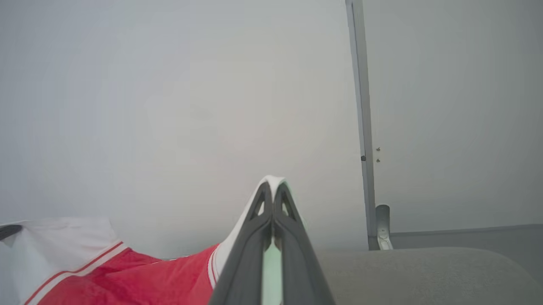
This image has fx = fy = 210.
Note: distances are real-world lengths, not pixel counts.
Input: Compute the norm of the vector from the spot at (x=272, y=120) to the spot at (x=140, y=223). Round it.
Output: Roughly 60 centimetres
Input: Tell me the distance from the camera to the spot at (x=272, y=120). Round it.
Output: Roughly 52 centimetres
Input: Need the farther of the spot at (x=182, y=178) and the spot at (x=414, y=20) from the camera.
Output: The spot at (x=182, y=178)
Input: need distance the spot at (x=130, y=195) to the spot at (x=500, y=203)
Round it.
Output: Roughly 120 centimetres
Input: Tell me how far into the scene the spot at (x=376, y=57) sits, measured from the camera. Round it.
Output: Roughly 47 centimetres
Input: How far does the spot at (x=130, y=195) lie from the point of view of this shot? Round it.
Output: Roughly 69 centimetres
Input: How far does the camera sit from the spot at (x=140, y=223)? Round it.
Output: Roughly 73 centimetres
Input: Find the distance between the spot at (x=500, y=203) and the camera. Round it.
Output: Roughly 63 centimetres
